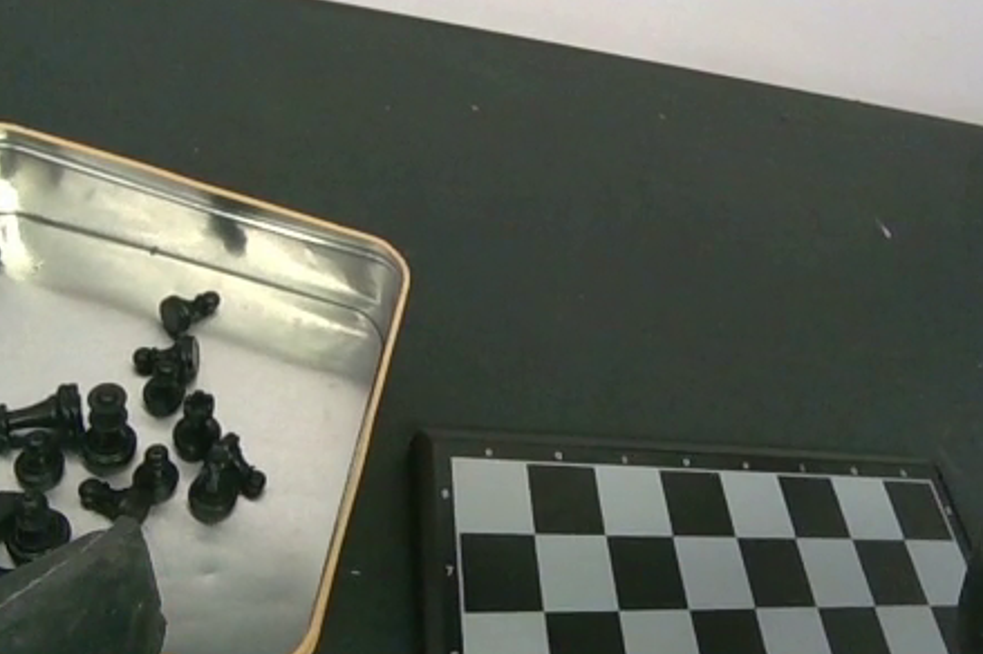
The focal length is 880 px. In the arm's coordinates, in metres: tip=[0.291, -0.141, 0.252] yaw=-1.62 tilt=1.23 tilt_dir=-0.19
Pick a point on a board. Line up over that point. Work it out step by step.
Board: at (666, 628)
Spot straight below the gripper: below the picture
Offset right in the picture ≈ 0.130 m
Offset up in the picture ≈ 0.097 m
Picture right, in the arm's axes = (cos(yaw), sin(yaw)) = (cos(-1.62), sin(-1.62)) = (-0.049, -0.999)
Picture up, in the arm's axes = (-sin(yaw), cos(yaw)) = (0.999, -0.049)
Move = offset right × picture right + offset up × picture up = 0.130 × (-0.049, -0.999) + 0.097 × (0.999, -0.049) = (0.091, -0.135) m
Target = tip + move = (0.291, -0.141) + (0.091, -0.135) = (0.382, -0.276) m
Distance to move = √(0.091² + (-0.135)²) = 0.163 m
Lined up to begin with (within 0.02 m)? 0.163 ≥ 0.02, so no
